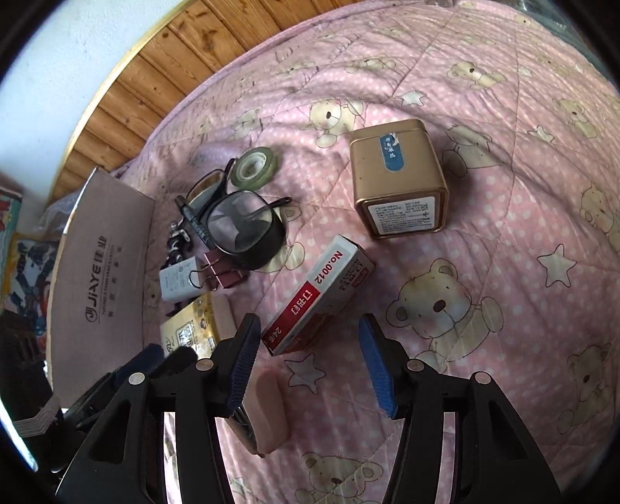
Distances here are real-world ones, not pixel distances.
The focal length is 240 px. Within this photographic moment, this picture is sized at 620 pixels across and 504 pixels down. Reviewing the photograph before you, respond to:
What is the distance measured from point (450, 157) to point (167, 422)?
0.34 metres

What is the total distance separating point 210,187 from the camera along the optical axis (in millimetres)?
232

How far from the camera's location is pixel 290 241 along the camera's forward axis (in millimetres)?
173

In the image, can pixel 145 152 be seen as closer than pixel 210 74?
No

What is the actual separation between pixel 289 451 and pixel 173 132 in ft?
1.86

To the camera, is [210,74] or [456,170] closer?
[456,170]

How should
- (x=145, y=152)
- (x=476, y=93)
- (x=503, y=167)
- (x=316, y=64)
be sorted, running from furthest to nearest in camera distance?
(x=145, y=152) > (x=316, y=64) > (x=476, y=93) > (x=503, y=167)

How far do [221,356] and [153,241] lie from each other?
0.27 meters

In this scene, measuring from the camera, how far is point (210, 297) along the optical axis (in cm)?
16.3

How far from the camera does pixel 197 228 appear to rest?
218 millimetres

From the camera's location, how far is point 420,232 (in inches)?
5.15

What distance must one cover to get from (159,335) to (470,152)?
322 millimetres

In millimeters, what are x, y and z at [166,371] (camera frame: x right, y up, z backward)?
(-84, -69, -112)

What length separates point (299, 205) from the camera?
181 millimetres

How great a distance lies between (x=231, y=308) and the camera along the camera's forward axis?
0.18 m

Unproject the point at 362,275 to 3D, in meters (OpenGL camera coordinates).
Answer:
(0.031, -0.010, -0.130)

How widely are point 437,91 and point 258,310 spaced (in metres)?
0.25

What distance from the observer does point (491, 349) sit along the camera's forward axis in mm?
92

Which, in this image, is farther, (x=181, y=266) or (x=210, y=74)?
(x=210, y=74)

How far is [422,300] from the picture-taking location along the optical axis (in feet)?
0.40

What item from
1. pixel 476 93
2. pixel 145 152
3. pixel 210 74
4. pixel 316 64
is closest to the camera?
pixel 476 93

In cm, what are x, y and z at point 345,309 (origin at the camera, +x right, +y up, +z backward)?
(2.3, -3.2, -14.0)

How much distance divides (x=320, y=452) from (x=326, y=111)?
0.909ft
